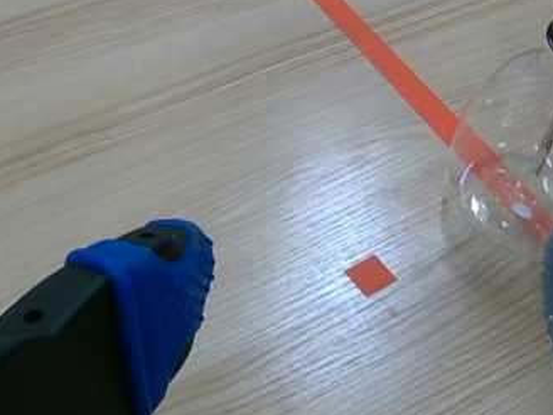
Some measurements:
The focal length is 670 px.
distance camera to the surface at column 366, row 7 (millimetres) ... 485
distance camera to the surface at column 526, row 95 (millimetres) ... 295
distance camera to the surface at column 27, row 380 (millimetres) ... 84
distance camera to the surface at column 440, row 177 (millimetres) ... 384
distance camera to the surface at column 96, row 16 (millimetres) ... 489
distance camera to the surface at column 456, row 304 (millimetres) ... 332
